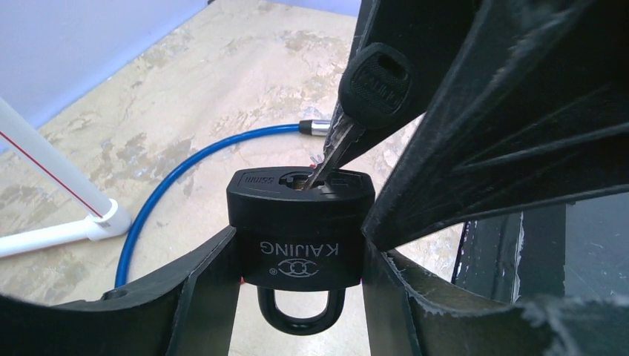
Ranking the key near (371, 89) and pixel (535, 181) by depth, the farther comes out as the key near (371, 89).
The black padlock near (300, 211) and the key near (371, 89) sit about 0.053 m from each other.
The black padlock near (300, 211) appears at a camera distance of 0.113 m.
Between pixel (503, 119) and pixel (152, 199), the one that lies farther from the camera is pixel (152, 199).
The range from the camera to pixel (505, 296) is 0.351 m.
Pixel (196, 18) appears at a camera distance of 0.773 m.
